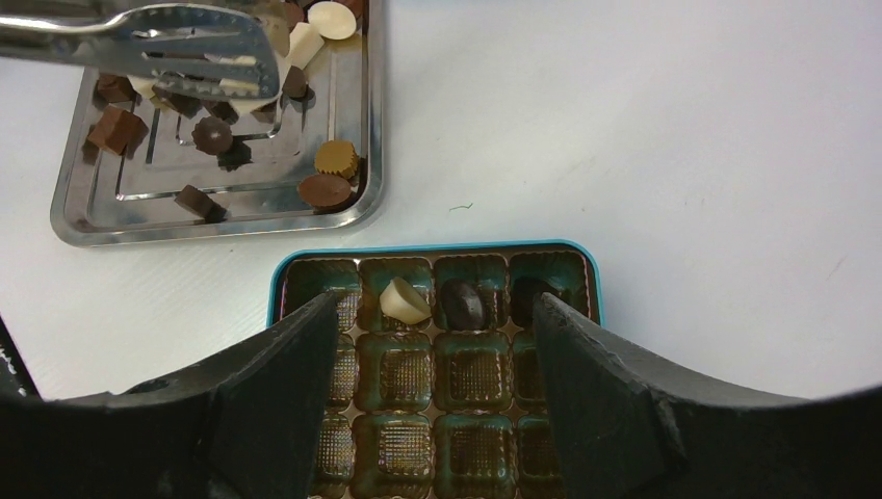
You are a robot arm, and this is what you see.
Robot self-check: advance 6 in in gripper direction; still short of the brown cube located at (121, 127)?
Yes.
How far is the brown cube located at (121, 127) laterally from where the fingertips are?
253 mm left.
